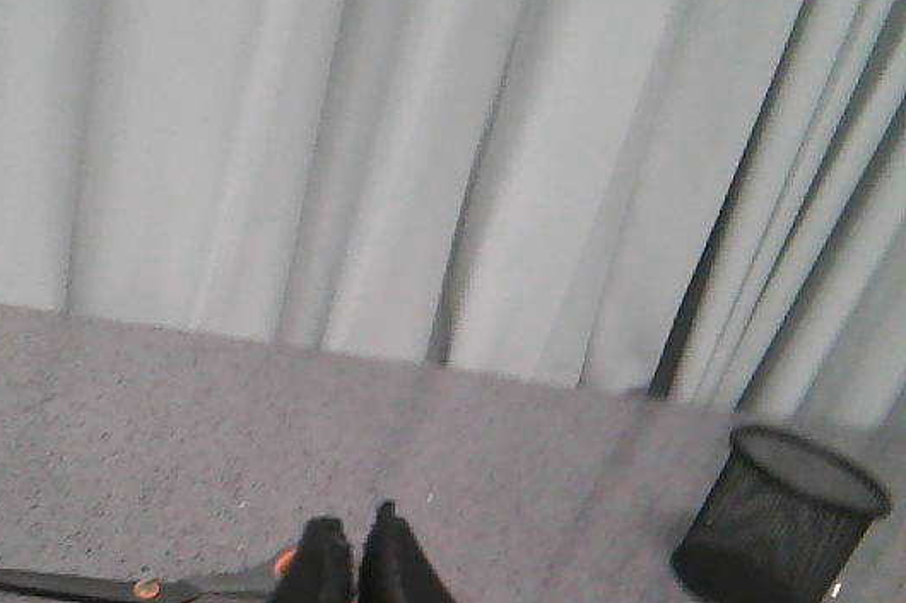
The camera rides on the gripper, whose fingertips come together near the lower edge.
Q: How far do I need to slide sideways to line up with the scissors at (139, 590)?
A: The lateral move that lines the hand up with the scissors at (139, 590) is 9 cm left.
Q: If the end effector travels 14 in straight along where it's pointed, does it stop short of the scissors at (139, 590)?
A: No
